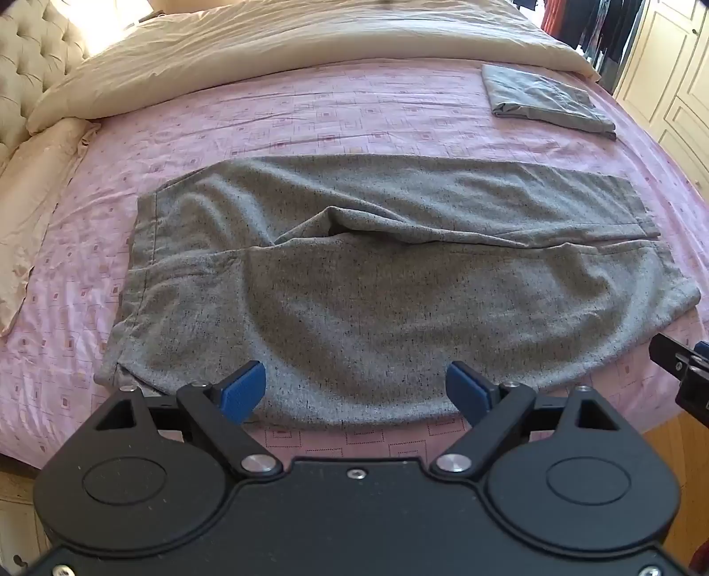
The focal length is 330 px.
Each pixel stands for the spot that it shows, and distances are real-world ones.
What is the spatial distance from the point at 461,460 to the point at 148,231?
495mm

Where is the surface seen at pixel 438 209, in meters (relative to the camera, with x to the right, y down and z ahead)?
(0.106, -0.105, 0.415)

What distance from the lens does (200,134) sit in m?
0.56

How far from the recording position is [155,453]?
57 millimetres

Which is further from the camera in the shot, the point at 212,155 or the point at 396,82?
the point at 396,82

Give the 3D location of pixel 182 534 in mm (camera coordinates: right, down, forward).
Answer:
(-30, 42, 39)

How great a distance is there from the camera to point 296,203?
0.42 m

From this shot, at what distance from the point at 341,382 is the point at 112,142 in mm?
820

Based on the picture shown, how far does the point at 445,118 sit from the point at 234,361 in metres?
0.54

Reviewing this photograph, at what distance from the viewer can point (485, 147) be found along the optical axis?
0.49 m

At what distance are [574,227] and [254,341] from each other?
44.0cm

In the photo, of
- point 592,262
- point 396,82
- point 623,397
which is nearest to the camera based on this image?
point 623,397

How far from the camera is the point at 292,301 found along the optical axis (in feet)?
1.14

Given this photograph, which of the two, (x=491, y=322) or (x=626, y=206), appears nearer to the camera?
(x=491, y=322)

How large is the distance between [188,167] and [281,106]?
9.10 inches

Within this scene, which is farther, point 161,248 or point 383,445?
point 161,248

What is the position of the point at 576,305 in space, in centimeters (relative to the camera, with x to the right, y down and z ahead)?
(27.0, 1.9, 34.2)

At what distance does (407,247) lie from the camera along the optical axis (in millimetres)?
385

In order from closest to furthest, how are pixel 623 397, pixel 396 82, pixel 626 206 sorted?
pixel 623 397 → pixel 626 206 → pixel 396 82

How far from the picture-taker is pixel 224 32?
0.78 m

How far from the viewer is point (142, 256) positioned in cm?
39.2

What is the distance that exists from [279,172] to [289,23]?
0.74m

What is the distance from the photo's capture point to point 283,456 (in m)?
0.29
